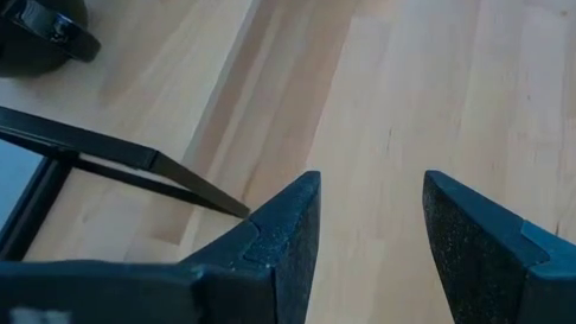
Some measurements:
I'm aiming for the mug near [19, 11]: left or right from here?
left

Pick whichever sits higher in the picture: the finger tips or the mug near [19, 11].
the mug near [19, 11]

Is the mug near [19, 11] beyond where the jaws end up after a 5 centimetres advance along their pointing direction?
yep

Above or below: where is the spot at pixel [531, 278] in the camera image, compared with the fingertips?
below

